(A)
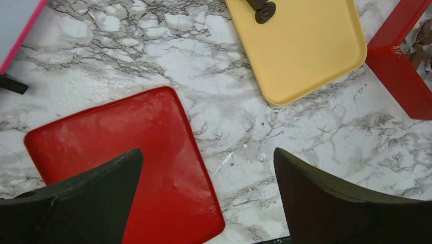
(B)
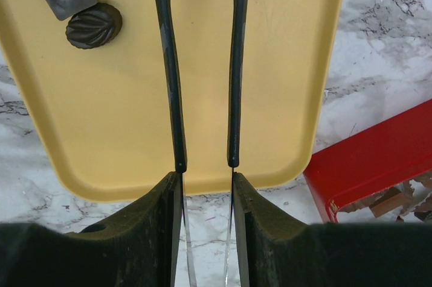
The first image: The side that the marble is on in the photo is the left.
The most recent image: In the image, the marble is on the right.
